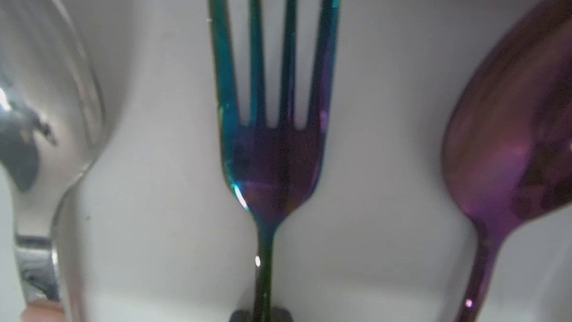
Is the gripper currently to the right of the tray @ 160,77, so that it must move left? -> yes
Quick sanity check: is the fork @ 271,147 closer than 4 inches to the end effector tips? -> yes
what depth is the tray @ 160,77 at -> around 2.7 inches
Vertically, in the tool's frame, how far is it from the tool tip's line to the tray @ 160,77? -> up by 2.6 inches
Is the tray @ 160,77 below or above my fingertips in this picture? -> above
